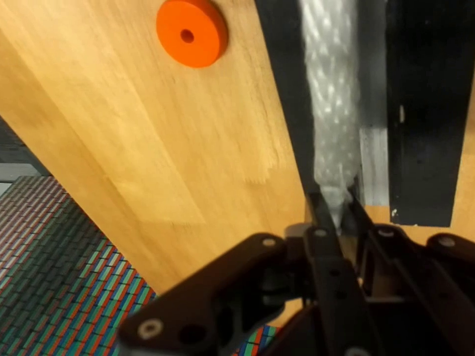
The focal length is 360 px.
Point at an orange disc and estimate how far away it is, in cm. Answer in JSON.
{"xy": [200, 34], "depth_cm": 18.4}
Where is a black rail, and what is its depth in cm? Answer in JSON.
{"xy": [425, 109], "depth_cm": 12.8}
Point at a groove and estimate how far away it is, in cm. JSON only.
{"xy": [375, 163], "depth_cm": 15.3}
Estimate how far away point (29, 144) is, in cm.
31.6
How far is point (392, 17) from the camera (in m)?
0.110
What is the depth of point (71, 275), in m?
1.047
